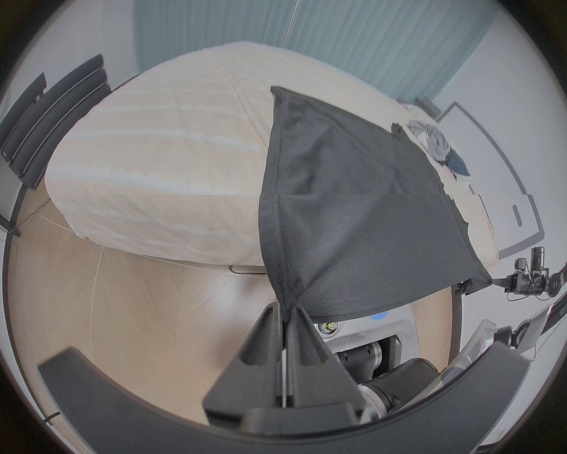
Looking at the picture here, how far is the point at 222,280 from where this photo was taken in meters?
0.476

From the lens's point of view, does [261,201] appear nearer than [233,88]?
Yes

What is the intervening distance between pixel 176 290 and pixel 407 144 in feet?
3.093

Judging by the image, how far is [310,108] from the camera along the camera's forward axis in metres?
0.250

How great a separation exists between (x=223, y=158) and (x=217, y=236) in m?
0.092

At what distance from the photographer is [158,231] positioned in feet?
0.558

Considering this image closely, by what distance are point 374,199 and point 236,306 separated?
539 millimetres

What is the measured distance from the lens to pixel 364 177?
0.732 feet

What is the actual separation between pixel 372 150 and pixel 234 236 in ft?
0.995

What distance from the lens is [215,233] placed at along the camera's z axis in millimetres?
172

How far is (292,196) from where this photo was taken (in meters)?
0.168

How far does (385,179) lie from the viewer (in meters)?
0.240

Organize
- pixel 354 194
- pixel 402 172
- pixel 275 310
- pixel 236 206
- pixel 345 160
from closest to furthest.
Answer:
pixel 275 310
pixel 236 206
pixel 354 194
pixel 345 160
pixel 402 172

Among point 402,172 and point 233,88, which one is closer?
point 233,88

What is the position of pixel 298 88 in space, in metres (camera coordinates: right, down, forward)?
(0.040, -0.354, 0.307)

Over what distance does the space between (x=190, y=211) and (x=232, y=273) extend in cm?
37.7

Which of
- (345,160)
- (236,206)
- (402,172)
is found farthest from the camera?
(402,172)

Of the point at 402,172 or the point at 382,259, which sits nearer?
the point at 382,259

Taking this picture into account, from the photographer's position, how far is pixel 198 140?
0.161 metres

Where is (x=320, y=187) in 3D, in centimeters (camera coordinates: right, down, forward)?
(4.8, -5.1, 18.8)

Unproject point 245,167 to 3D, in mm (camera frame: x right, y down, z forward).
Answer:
(-42, -68, 166)

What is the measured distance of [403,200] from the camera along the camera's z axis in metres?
0.235

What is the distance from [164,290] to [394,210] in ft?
2.386
